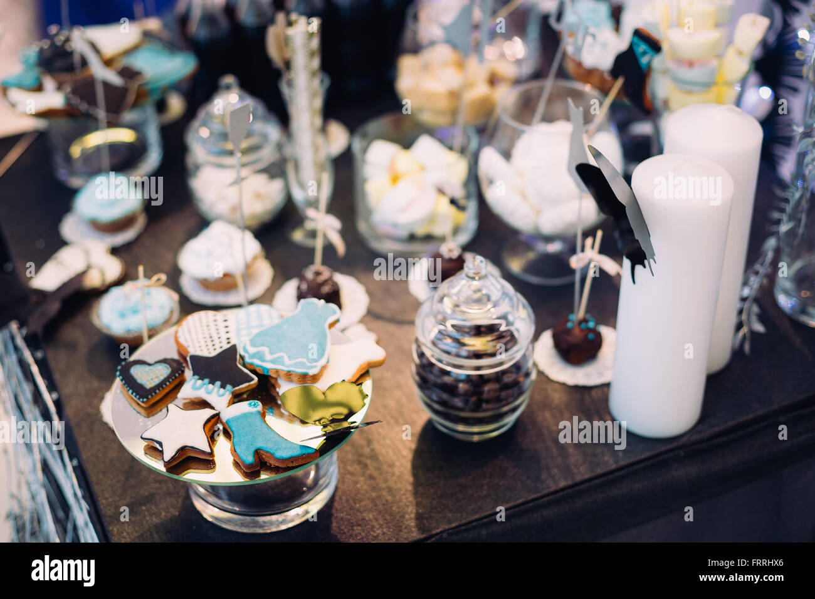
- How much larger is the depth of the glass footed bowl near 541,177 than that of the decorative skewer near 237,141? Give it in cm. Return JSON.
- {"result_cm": 14.2}
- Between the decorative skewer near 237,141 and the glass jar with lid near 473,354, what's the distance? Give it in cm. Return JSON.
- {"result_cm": 22.4}
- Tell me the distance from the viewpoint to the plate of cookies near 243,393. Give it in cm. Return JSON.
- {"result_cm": 90.0}
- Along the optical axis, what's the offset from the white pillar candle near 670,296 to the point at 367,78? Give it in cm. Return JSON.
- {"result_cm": 46.7}
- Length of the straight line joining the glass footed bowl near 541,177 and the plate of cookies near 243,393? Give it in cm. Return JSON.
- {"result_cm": 31.6}
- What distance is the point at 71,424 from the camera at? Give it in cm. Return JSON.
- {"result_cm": 100.0}
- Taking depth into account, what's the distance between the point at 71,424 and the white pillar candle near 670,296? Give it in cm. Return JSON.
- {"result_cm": 46.3}
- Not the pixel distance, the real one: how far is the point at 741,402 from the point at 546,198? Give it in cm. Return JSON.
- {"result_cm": 22.5}
